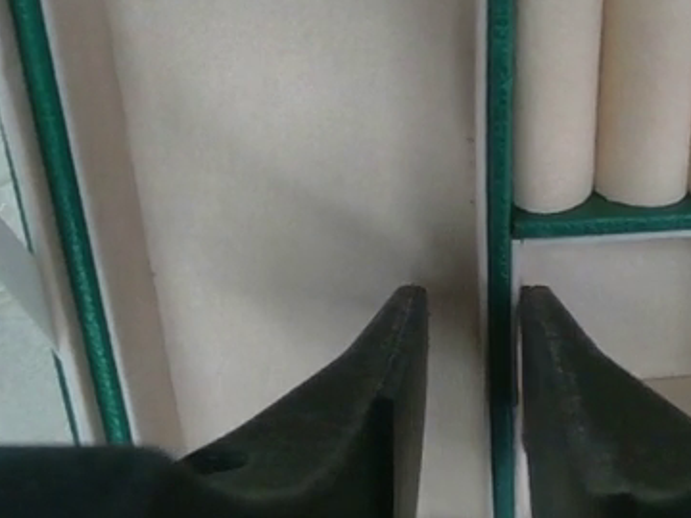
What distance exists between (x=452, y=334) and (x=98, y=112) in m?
0.07

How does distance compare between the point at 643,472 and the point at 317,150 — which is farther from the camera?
the point at 317,150

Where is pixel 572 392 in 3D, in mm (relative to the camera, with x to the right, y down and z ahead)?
(26, 15, 93)

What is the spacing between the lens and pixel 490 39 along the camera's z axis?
0.383ft

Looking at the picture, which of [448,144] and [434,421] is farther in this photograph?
[434,421]

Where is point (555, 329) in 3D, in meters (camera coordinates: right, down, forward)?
(0.030, 0.010, 0.115)

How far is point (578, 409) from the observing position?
3.43 inches

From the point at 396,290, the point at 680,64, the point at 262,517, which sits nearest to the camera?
the point at 262,517

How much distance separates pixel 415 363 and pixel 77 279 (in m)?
0.05

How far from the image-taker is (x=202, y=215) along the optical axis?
0.15 metres

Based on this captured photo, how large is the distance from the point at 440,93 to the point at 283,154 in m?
0.03

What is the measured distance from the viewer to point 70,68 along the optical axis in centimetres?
12.4

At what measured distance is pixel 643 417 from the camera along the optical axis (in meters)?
0.08

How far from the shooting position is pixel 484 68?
119 millimetres

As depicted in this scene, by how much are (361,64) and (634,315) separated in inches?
2.81

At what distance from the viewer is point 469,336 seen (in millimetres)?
159

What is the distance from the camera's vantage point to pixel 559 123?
0.400 ft

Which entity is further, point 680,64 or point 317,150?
point 317,150

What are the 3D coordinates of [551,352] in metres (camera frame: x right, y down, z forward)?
(0.027, 0.012, 0.109)

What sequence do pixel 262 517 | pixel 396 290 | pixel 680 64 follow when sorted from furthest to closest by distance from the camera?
pixel 396 290, pixel 680 64, pixel 262 517

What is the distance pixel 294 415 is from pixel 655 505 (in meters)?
0.05

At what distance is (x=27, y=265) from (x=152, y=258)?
0.06 metres

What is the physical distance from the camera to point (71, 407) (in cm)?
14.8
